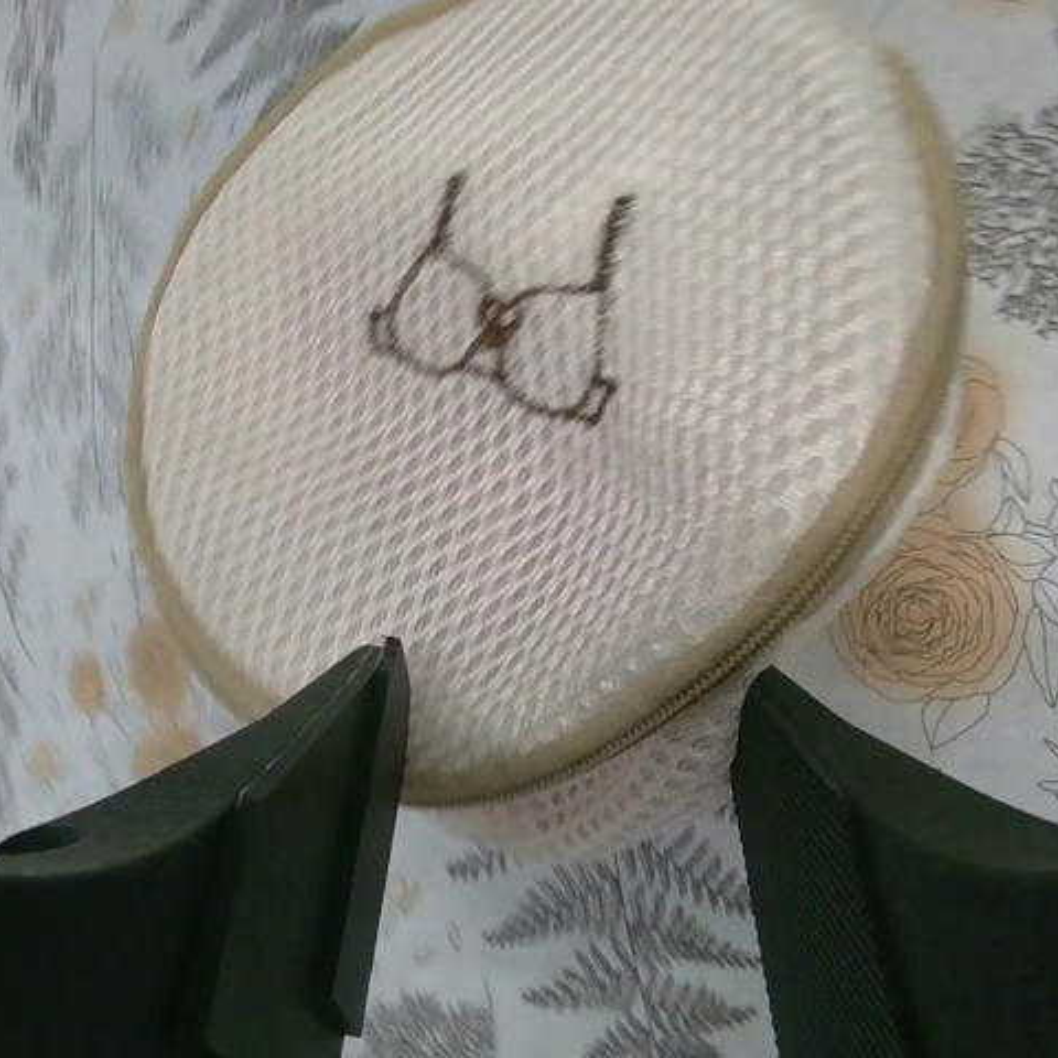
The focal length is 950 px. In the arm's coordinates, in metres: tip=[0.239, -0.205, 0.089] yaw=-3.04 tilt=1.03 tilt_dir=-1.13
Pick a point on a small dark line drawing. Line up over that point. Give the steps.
Small dark line drawing: pixel (494, 358)
Where the gripper would land: (559, 658)
Error right in the picture ≈ -0.017 m
Error up in the picture ≈ 0.052 m
Picture right, in the arm's axes = (cos(yaw), sin(yaw)) = (cos(-3.04), sin(-3.04)) = (-0.995, -0.101)
Picture up, in the arm's axes = (-sin(yaw), cos(yaw)) = (0.101, -0.995)
Move = error right · picture right + error up · picture up = -0.017 · (-0.995, -0.101) + 0.052 · (0.101, -0.995) = (0.022, -0.050) m
Goal = tip + move = (0.239, -0.205) + (0.022, -0.050) = (0.261, -0.255) m
Length of the move = √(0.022² + (-0.050)²) = 0.055 m
Lined up before the move (within 0.02 m)? 0.055 ≥ 0.02, so no
